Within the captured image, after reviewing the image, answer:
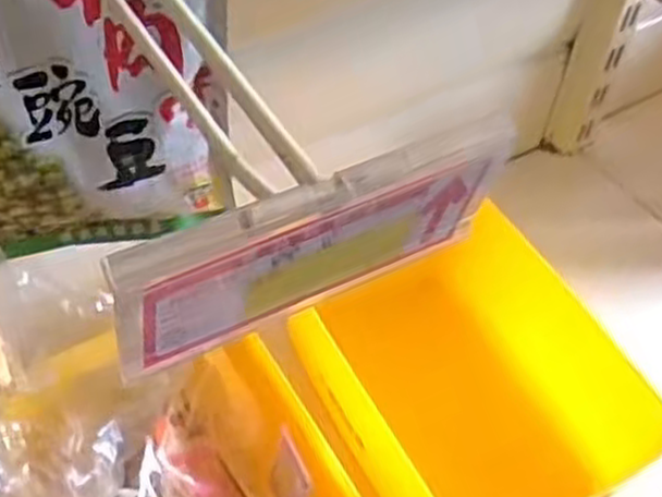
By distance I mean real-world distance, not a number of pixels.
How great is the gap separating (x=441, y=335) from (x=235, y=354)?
0.350 meters

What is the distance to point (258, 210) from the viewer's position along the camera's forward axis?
0.174 m

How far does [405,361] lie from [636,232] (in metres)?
0.299

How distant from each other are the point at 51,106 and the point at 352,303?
59.5 cm

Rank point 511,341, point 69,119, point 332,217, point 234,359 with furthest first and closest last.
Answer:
point 511,341, point 234,359, point 69,119, point 332,217

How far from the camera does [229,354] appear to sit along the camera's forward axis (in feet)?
2.067

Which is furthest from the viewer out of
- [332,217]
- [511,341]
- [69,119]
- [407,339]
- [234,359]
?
[407,339]

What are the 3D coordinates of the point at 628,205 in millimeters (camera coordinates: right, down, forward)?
(333, -48, 961)

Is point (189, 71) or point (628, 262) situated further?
point (628, 262)

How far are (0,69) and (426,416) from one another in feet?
2.165

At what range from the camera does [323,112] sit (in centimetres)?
104.9

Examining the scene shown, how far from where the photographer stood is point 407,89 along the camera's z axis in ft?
3.291

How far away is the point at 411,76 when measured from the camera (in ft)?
3.252

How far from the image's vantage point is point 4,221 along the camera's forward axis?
468mm

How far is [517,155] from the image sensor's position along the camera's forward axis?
1.026m

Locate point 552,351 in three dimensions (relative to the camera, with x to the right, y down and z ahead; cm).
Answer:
(18.6, 8.6, 71.7)

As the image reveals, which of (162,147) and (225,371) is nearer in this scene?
(162,147)

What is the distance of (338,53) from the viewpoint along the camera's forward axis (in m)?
1.002

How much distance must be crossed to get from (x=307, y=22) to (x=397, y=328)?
372 mm

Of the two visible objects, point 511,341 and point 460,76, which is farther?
point 460,76

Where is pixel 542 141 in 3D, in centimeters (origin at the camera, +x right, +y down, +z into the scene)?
(24.8, -12.6, 100.1)

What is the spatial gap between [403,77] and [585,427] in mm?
472

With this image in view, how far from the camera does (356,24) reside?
3.205 ft
